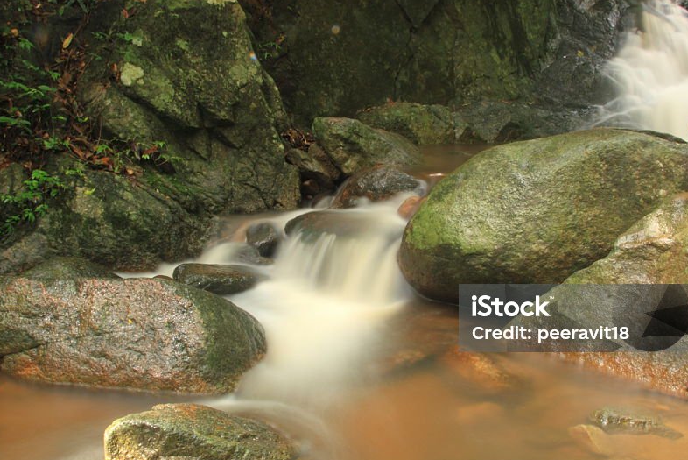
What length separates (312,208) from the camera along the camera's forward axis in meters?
7.96

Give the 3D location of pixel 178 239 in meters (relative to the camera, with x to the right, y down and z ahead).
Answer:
(-1.70, 0.10, 6.54)

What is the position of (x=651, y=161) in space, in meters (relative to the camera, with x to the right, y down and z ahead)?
(2.36, -0.52, 4.71)

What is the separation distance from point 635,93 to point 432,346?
845 cm

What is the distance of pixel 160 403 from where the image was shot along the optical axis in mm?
3922

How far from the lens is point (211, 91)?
7437 millimetres

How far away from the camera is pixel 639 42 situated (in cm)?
1176

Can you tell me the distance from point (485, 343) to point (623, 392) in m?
1.03

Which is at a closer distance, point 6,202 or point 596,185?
point 596,185

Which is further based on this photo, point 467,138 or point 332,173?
point 467,138

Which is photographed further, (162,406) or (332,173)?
(332,173)

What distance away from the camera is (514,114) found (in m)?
10.8

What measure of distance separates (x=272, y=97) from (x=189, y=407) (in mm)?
5324

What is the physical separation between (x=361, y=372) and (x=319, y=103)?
20.3 ft

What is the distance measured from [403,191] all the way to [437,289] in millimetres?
2364

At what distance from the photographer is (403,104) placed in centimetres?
1041

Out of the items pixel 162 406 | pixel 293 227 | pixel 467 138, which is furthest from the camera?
pixel 467 138

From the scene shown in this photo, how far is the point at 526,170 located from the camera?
4810 millimetres

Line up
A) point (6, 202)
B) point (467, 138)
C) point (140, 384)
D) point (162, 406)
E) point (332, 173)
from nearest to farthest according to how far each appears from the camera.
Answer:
point (162, 406)
point (140, 384)
point (6, 202)
point (332, 173)
point (467, 138)

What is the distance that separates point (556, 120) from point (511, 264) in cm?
677

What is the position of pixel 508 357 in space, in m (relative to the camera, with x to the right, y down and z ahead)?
(1.18, 0.91, 4.51)

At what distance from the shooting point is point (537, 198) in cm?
468

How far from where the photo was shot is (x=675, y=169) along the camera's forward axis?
4703 mm
